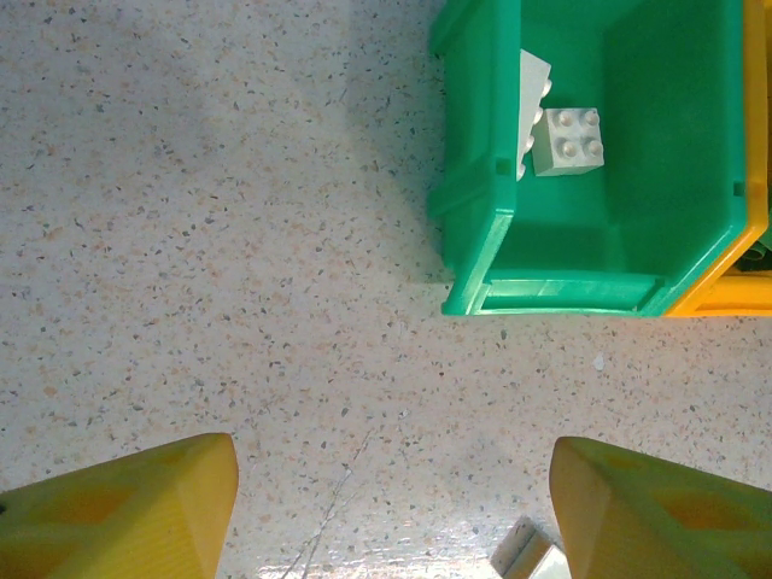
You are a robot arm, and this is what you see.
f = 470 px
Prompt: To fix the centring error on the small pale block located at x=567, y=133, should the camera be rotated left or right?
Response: right

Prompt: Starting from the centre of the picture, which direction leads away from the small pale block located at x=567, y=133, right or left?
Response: left

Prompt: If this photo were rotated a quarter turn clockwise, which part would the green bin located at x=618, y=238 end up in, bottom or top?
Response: bottom

